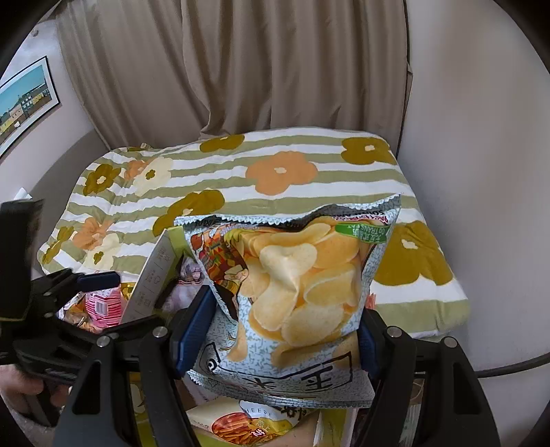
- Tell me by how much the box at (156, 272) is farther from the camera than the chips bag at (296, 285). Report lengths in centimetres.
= 15.1
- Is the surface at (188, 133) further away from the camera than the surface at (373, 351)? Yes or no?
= Yes
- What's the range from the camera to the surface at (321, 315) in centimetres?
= 6.9
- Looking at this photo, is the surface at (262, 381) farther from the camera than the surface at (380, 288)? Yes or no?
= No
